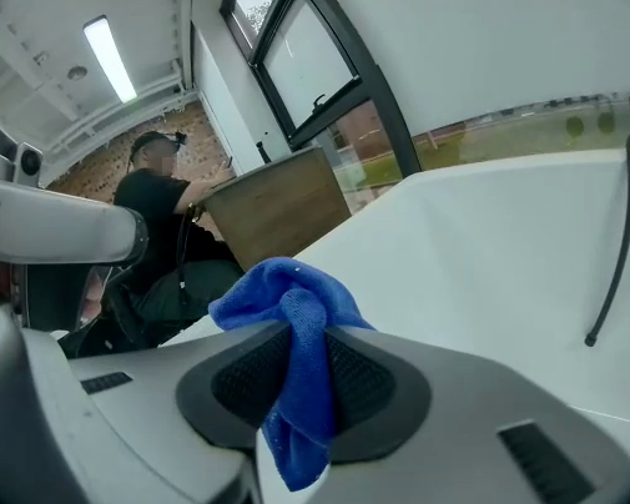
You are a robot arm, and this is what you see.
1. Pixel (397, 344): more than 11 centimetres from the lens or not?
no
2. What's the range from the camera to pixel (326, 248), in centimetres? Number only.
28.2
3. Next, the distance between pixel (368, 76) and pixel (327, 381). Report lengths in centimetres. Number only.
100.6
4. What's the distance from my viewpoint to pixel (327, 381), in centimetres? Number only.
10.3
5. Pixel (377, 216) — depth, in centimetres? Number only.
31.9
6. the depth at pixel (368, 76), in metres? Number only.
0.606
